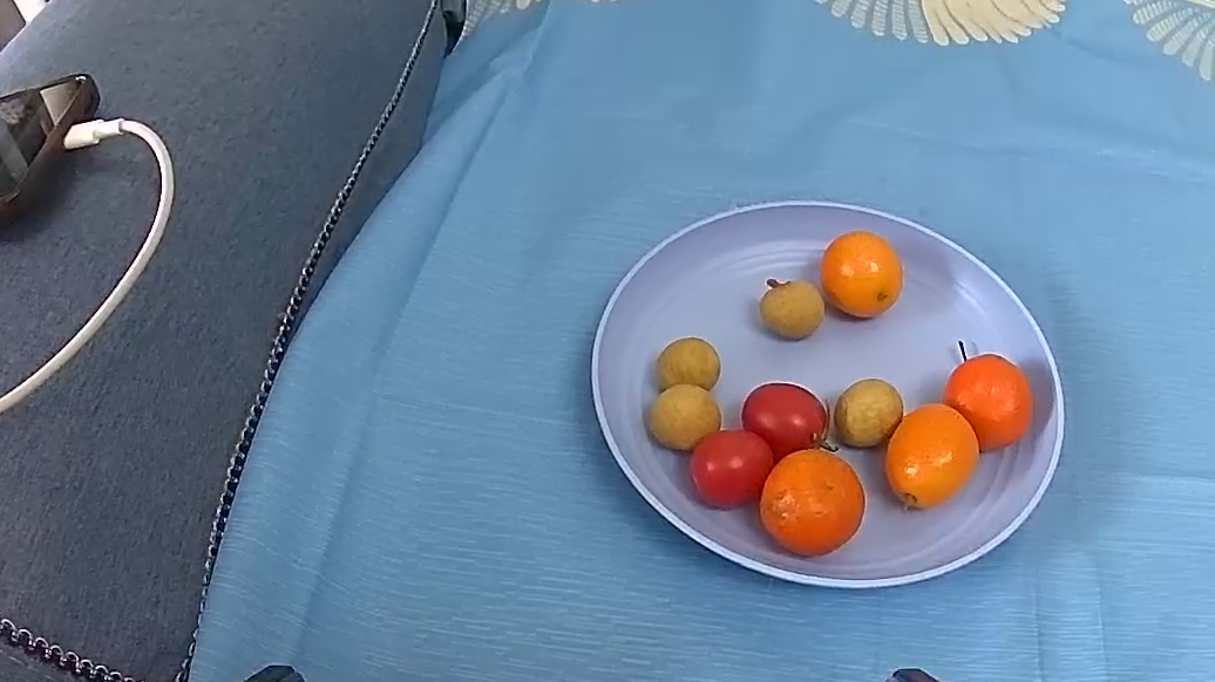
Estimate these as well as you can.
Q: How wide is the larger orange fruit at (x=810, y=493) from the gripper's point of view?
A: 3.8 centimetres
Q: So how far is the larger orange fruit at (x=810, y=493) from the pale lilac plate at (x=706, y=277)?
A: 13.0 centimetres
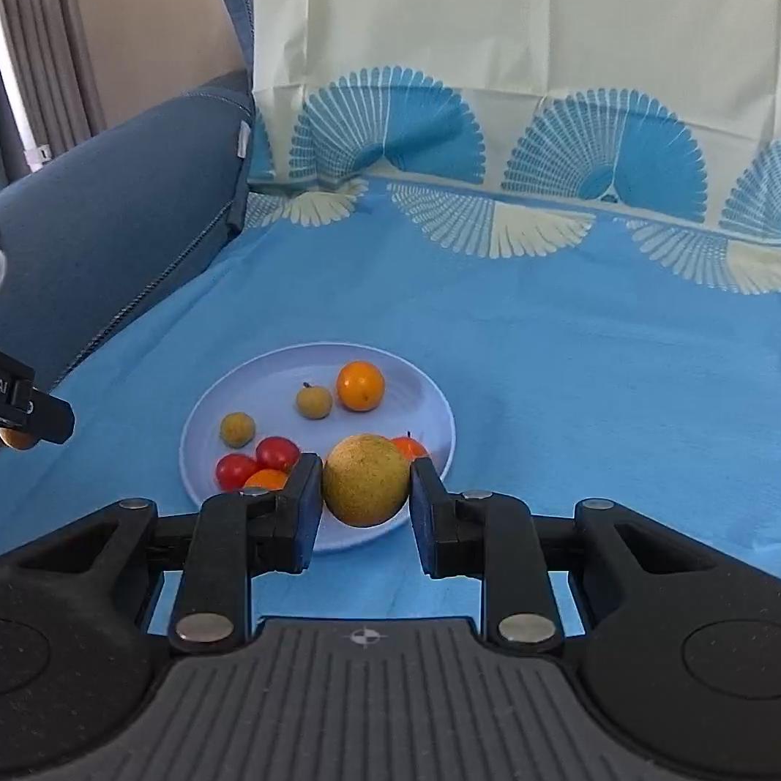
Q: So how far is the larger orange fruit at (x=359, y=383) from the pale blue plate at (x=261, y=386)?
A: 8.4 centimetres
